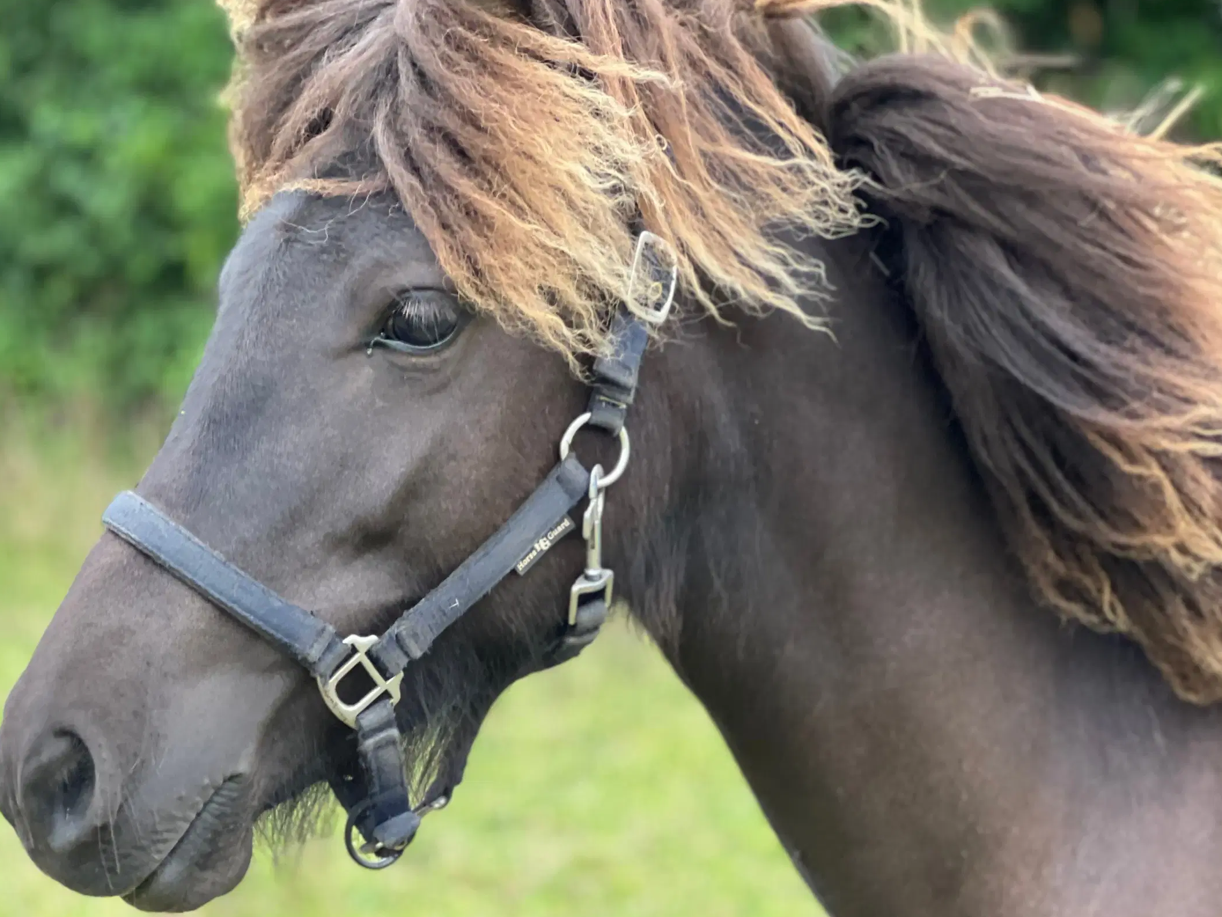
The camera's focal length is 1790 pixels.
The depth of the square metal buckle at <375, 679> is 75.4 cm.
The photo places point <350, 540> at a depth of 74.5 cm.
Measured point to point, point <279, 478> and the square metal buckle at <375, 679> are 9.6 cm apart.
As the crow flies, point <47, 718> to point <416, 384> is 20.0 cm.
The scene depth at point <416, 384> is 74.6 cm.
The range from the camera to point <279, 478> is 73.5 cm.
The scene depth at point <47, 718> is 71.5 cm.
